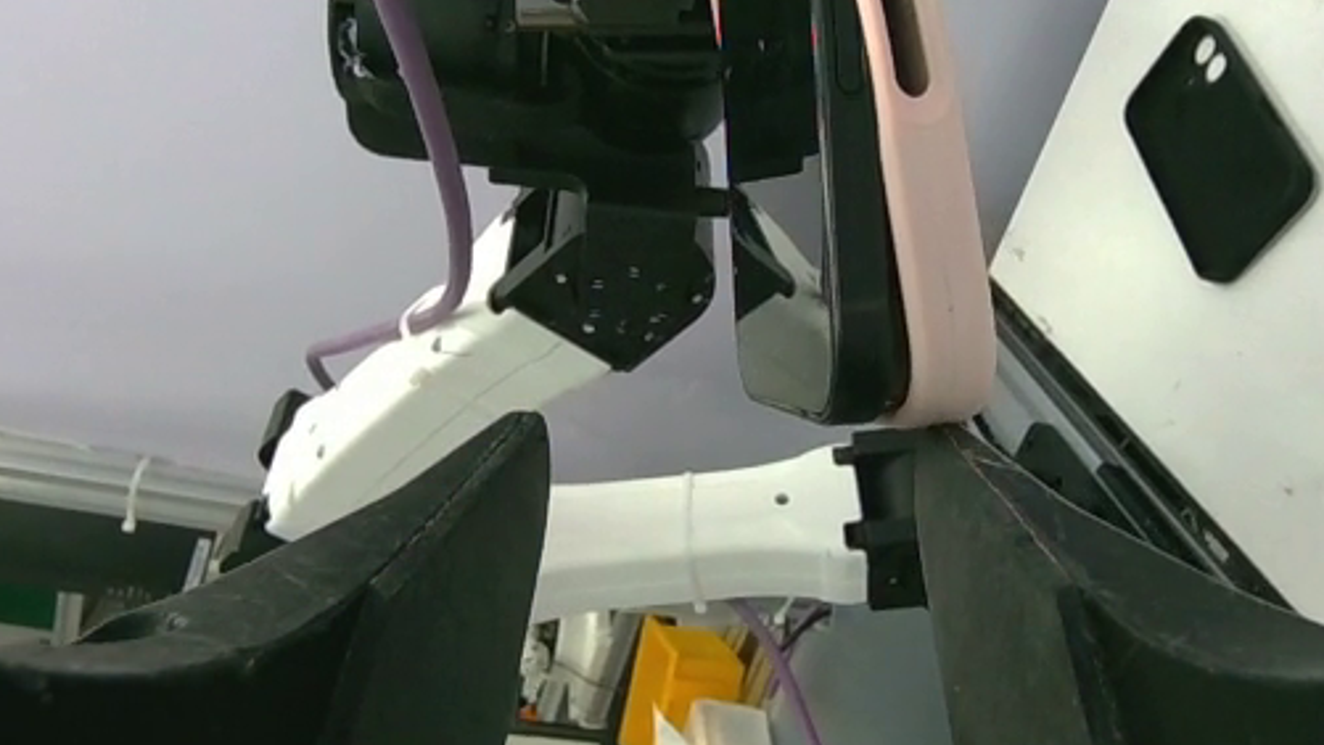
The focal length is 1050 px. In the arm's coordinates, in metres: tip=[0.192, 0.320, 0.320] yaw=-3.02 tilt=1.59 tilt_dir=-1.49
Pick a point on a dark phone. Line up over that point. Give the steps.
Dark phone: pixel (799, 125)
Going straight down, the gripper lands: right of the picture
Gap right in the picture ~ 0.036 m (measured in the arm's xy plane; from this camera angle, the point appears left of the landing spot)
Gap up in the picture ~ 0.027 m
Picture right, in the arm's axes = (cos(yaw), sin(yaw)) = (cos(-3.02), sin(-3.02)) = (-0.993, -0.121)
Picture up, in the arm's axes = (-sin(yaw), cos(yaw)) = (0.121, -0.993)
Move = gap right * picture right + gap up * picture up = 0.036 * (-0.993, -0.121) + 0.027 * (0.121, -0.993) = (-0.032, -0.031) m
Target = tip + move = (0.192, 0.320) + (-0.032, -0.031) = (0.160, 0.289) m
Distance to move = sqrt((-0.032)**2 + (-0.031)**2) = 0.045 m
Lined up to begin with (within 0.02 m)? 0.045 >= 0.02, so no
